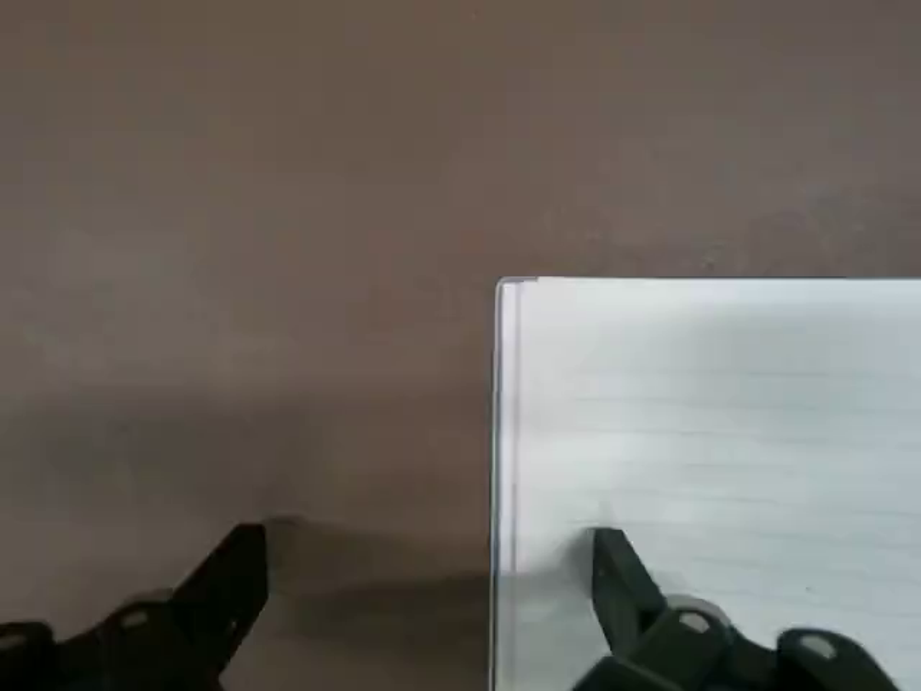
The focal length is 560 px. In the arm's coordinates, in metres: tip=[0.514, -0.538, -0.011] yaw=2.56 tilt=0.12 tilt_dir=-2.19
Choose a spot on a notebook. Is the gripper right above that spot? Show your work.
Notebook: at (727, 421)
Going straight down, the gripper lands at: (433, 534)
Gap right in the picture ≈ 0.078 m
Gap up in the picture ≈ 0.033 m
Picture right, in the arm's axes = (cos(yaw), sin(yaw)) = (cos(2.56), sin(2.56)) = (-0.836, 0.549)
Picture up, in the arm's axes = (-sin(yaw), cos(yaw)) = (-0.549, -0.836)
Move = gap right * picture right + gap up * picture up = 0.078 * (-0.836, 0.549) + 0.033 * (-0.549, -0.836) = (-0.083, 0.015) m
Target = tip + move = (0.514, -0.538) + (-0.083, 0.015) = (0.431, -0.523) m
Distance to move = sqrt((-0.083)^2 + 0.015^2) = 0.084 m
Lined up (within 0.02 m)? 0.084 >= 0.02, so no
